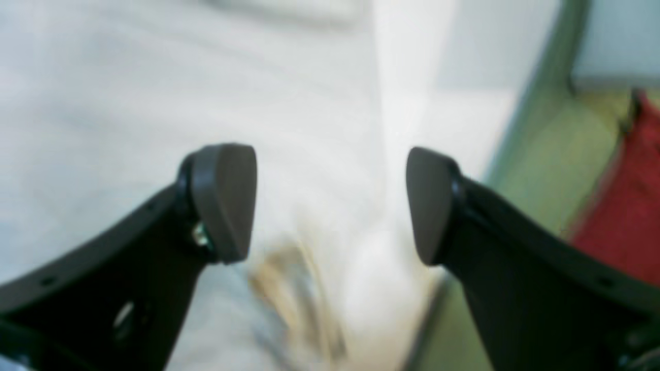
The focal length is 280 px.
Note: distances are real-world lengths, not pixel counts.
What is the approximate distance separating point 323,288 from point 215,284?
0.090 meters

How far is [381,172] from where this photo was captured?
0.243 metres

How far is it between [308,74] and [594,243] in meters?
0.445

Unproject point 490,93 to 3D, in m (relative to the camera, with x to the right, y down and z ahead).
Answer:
(0.152, -0.088, 0.267)

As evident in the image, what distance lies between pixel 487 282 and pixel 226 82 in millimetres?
180

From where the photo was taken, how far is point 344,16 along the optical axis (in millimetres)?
200

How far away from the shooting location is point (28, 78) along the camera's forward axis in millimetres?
147

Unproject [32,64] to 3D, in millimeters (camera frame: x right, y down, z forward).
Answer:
(-158, -65, 146)

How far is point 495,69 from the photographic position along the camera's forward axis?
262mm

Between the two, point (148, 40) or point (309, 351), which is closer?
point (148, 40)

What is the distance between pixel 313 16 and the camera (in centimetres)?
19.3

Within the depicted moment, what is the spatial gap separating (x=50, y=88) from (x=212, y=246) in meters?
0.156

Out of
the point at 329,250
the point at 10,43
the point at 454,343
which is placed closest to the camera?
the point at 10,43

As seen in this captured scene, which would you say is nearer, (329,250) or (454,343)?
(329,250)

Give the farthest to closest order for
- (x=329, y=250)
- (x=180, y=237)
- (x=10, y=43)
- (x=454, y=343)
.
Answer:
(x=454, y=343), (x=329, y=250), (x=10, y=43), (x=180, y=237)

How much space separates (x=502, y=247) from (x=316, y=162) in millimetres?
166

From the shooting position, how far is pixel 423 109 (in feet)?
0.799

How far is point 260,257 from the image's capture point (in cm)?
21.9

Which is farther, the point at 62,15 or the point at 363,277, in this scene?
the point at 363,277

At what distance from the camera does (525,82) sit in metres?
0.279

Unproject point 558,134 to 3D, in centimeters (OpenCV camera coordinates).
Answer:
(25.6, -5.8, 31.4)

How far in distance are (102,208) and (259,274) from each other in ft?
0.370

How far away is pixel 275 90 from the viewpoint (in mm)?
195
